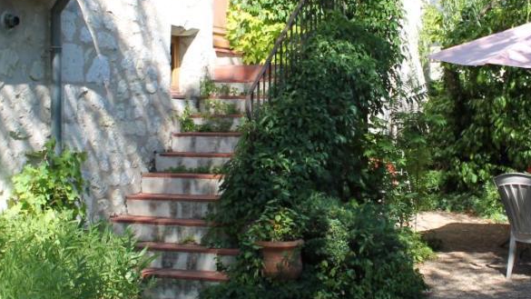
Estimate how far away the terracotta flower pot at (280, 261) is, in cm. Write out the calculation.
Edge pixels: (258, 244), (303, 244)
True size: about 32.3 cm
Size in the image = 303 - 258 = 45 px
Focal length: about 860 px
Distance from the camera = focal length * true size / size in the image = 860 * 32.3 / 45 = 617.3 cm
